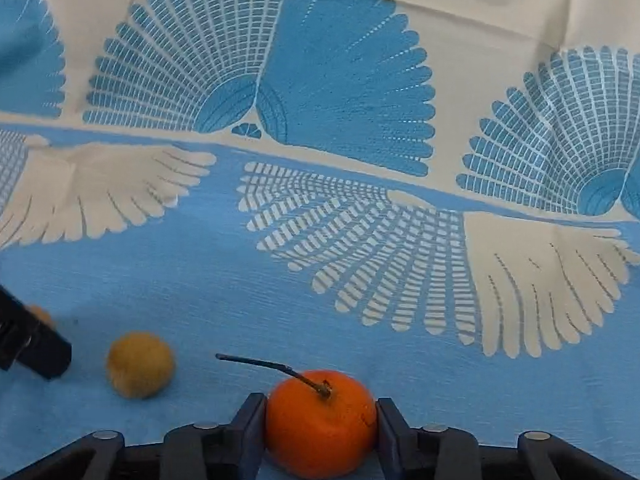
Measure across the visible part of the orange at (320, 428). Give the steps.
Actual span ≈ 3.1 cm
Opposite edges: (320, 370), (320, 479)
Span in pixels = 479 - 370 = 109 px
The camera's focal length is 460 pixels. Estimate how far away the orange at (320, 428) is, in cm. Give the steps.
Distance = focal length · actual span / span in pixels = 460 · 3.1 / 109 = 13.1 cm
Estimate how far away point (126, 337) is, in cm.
16.2
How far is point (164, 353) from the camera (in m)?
0.16
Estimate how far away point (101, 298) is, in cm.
20.1
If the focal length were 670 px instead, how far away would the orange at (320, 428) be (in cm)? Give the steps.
Distance = focal length · actual span / span in pixels = 670 · 3.1 / 109 = 19.1 cm
